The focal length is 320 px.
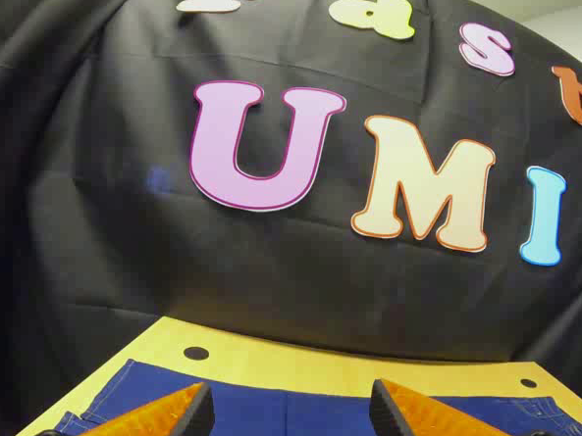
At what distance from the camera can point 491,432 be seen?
0.069m

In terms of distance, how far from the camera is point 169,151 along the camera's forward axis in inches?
22.43

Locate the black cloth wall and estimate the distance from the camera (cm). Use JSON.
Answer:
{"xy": [295, 288], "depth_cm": 61.3}

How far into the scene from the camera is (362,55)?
583 millimetres

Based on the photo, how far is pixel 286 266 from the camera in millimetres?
607

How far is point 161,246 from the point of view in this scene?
23.35 inches

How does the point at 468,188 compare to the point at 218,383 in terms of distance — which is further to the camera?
the point at 468,188

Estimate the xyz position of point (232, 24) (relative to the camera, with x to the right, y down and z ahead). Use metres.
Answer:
(-0.128, -0.492, 0.560)

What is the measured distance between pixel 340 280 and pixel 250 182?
0.919ft

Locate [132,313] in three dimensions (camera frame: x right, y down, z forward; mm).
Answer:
(-355, 231, 606)

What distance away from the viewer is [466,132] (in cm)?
59.5

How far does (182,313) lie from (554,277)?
3.060 feet

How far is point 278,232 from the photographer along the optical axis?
59.7cm

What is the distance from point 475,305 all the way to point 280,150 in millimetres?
589

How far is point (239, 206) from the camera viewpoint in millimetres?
581

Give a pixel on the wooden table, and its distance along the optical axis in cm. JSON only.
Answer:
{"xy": [295, 364], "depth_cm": 54.1}

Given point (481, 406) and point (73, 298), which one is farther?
point (73, 298)

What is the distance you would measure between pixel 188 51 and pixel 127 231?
17.73 inches
